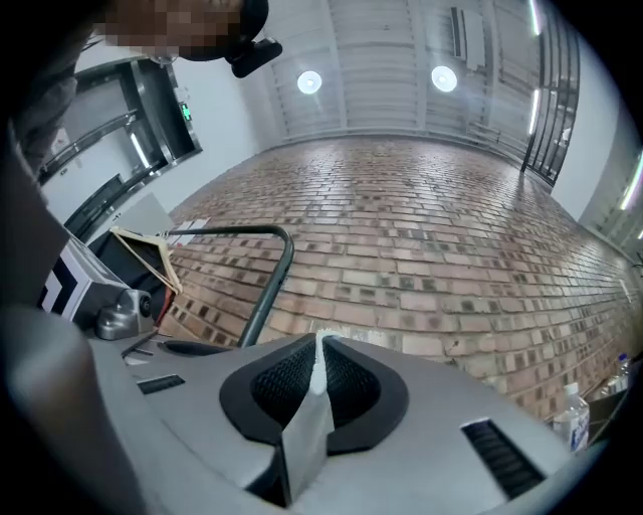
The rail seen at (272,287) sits 9.6 inches from the camera.
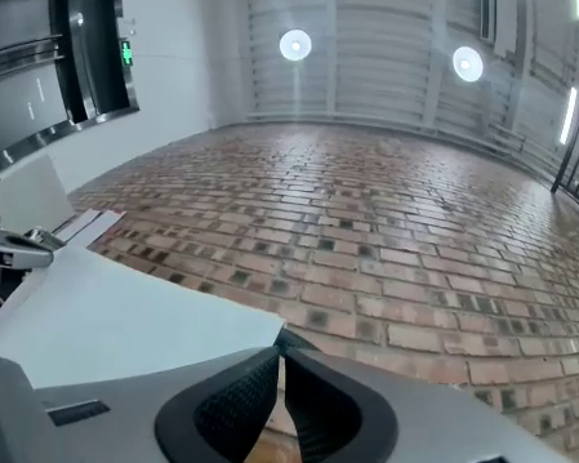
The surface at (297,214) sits 26.6 inches from the camera.
